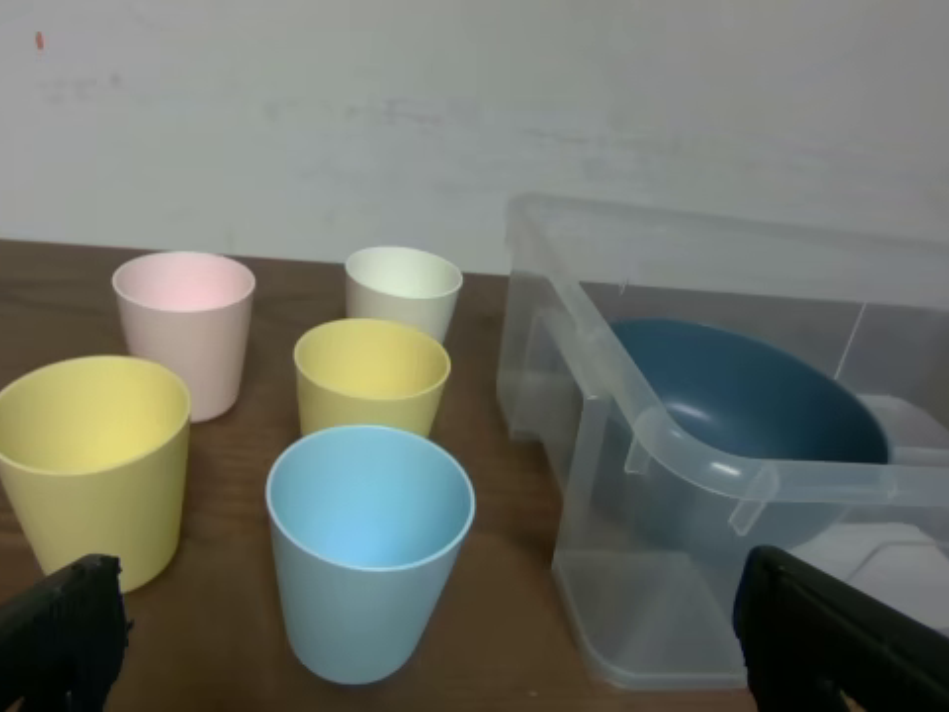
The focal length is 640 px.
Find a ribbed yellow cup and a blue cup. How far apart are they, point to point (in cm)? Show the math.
Ribbed yellow cup: at (86, 424), depth ≈ 29.2 cm
Blue cup: at (370, 495), depth ≈ 27.7 cm
Offset in the image plane ≈ 13.5 cm
Depth offset = 29.2 − 27.7 = 1.5 cm
Distance = √(offset in the image plane² + depth offset²) = √(13.5² + 1.5²) = 13.6 cm
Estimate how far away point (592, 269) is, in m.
0.432
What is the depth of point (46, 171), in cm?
53.6
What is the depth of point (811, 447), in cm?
36.6
